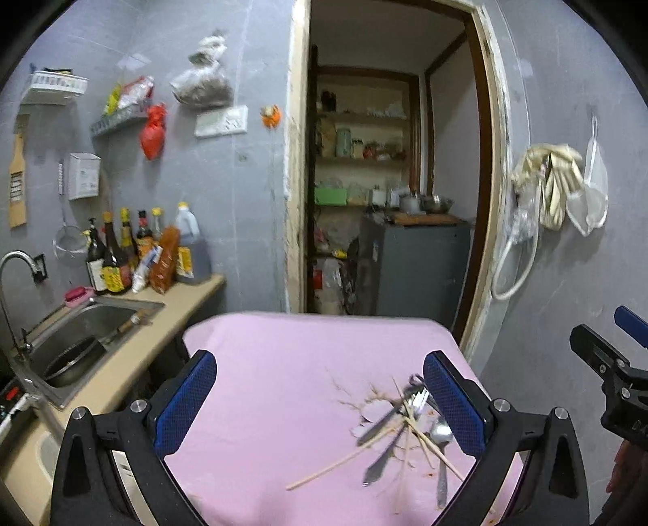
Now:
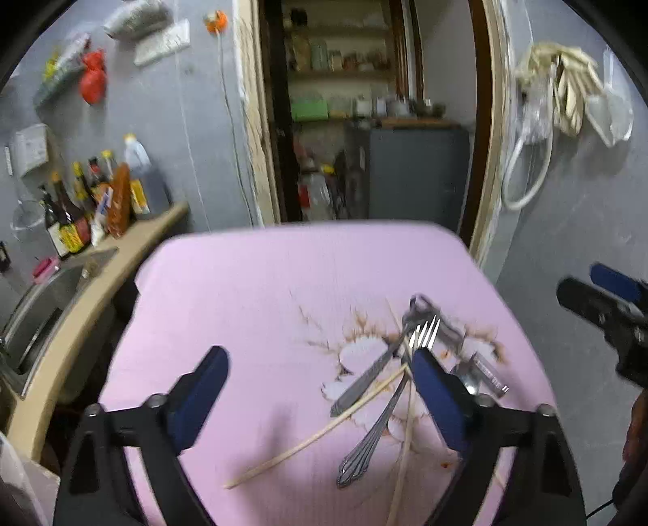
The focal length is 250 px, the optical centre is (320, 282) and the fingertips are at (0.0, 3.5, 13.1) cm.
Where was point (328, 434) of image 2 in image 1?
[356, 456]
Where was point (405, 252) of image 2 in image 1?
[407, 344]
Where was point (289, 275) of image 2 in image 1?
[325, 356]
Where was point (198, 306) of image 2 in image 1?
[257, 371]
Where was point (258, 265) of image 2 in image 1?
[301, 347]
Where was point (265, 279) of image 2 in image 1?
[307, 358]
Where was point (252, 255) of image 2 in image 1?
[297, 339]
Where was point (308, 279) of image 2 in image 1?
[338, 360]
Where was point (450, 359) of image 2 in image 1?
[434, 415]
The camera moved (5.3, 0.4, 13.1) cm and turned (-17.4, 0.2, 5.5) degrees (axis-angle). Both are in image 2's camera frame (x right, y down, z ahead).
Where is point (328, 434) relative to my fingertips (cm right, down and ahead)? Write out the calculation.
Match in image 1: (356, 456)
Lens distortion: too large to triangulate
Depth ≈ 17.1 cm
Right of the camera ≈ 0.6 cm
Down from the camera ≈ 12.1 cm
Offset = (right, down, depth) - fingertips = (0.6, 12.1, 17.1) - (0.0, 3.5, 13.1) = (0.6, 8.6, 4.0) cm
Between the fingers? no
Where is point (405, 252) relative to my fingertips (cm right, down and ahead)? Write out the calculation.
Match in image 1: (407, 344)
Lens distortion: small
Corrected for the turn = (407, 344) rotated by (17.4, -0.2, -5.5) degrees = (406, 259)
Parallax in y = 259 - 252 = 7 px, too small to triangulate
Depth ≈ 34.6 cm
Right of the camera ≈ 12.2 cm
Down from the camera ≈ -4.3 cm
Offset = (right, down, depth) - fingertips = (12.2, -4.3, 34.6) - (0.0, 3.5, 13.1) = (12.2, -7.8, 21.5) cm
Between the fingers? no
